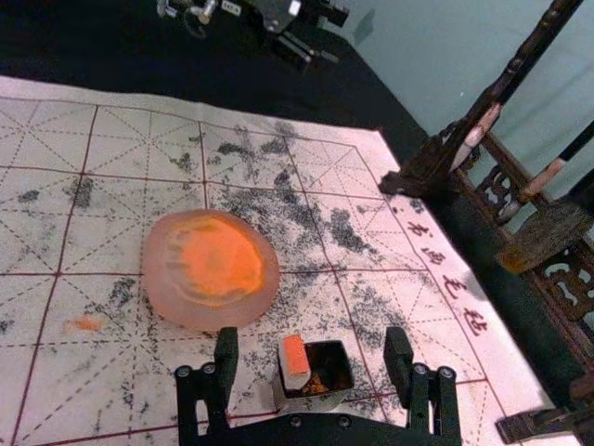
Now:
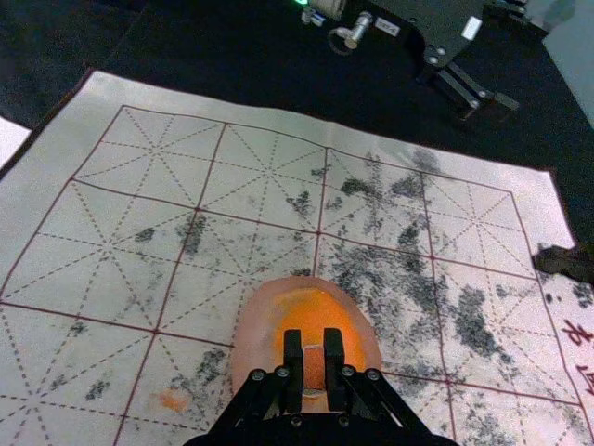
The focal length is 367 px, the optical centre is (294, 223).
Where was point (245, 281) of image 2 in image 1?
[143, 223]
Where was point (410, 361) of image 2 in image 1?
[302, 262]
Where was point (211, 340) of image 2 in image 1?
[118, 272]
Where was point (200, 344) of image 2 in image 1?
[108, 276]
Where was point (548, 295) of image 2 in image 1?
[394, 208]
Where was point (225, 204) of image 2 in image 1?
[111, 168]
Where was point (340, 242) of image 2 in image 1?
[225, 188]
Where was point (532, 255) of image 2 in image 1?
[378, 184]
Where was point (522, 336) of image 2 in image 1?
[382, 235]
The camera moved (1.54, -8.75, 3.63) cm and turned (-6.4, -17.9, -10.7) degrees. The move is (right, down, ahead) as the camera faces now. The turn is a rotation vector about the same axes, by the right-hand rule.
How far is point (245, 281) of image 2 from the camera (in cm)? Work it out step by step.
In image 1: (143, 223)
Lens distortion: small
Corrected for the turn = (143, 223) rotated by (6.4, 17.9, 10.7) degrees = (270, 167)
Disparity in y = 167 - 281 = -114 px
Pixels from centre = 167 - 223 = -56 px
Depth = (focal length * move down - pixels from centre * move ahead) / disparity = (367 * (-8.75) - (-56) * 3.63) / (-114) = (-3211.25 - (-203.28)) / (-114) = -3007.97 / (-114) = 26.4 cm
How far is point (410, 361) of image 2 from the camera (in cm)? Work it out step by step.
In image 1: (302, 262)
Lens distortion: small
Corrected for the turn = (302, 262) rotated by (6.4, 17.9, 10.7) degrees = (416, 234)
Disparity in y = 234 - 361 = -127 px
Pixels from centre = 234 - 223 = 11 px
Depth = (focal length * move down - pixels from centre * move ahead) / disparity = (367 * (-8.75) - 11 * 3.63) / (-127) = (-3211.25 - 39.93) / (-127) = -3251.18 / (-127) = 25.6 cm
